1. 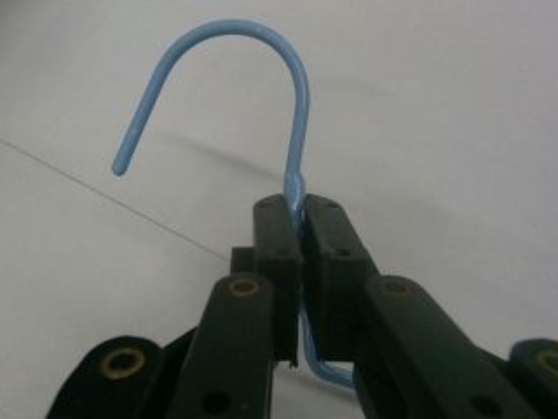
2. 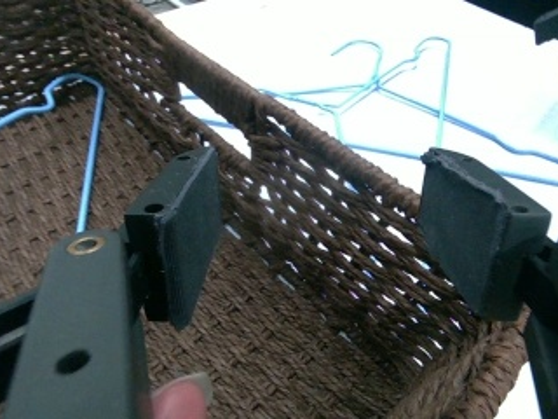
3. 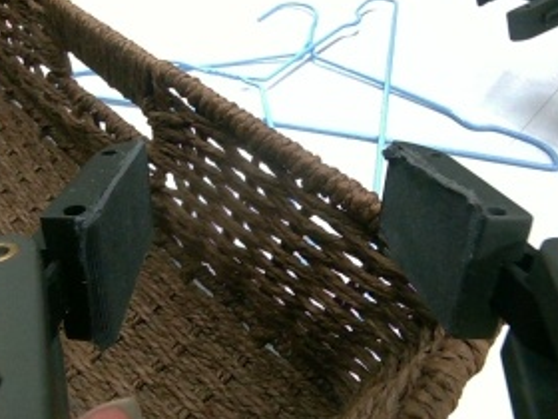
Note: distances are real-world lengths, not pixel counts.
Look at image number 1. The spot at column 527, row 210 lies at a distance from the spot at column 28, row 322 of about 20.5 centimetres.
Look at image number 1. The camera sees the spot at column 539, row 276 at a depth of 14.3 centimetres.
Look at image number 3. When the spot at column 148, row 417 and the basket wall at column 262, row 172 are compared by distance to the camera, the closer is the basket wall at column 262, row 172.
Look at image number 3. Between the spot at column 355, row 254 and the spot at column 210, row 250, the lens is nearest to the spot at column 355, row 254.
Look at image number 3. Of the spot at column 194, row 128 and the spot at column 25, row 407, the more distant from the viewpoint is the spot at column 194, row 128.
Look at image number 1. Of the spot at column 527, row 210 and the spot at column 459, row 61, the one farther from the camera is the spot at column 459, row 61.
